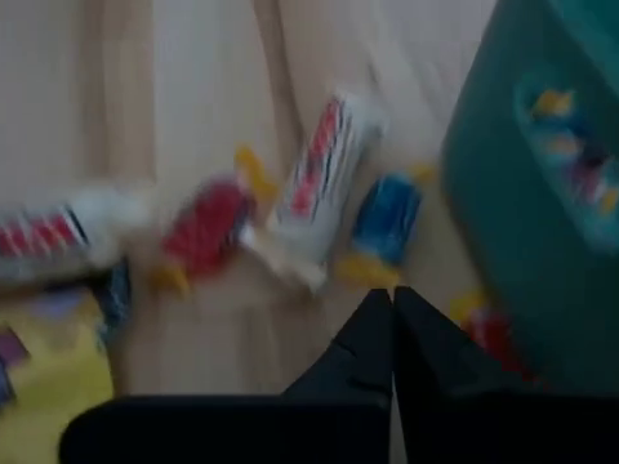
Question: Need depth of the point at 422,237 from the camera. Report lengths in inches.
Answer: 5.7

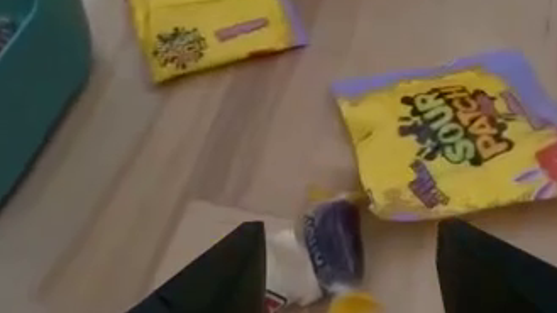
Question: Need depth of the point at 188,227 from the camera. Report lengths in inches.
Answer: 7.9

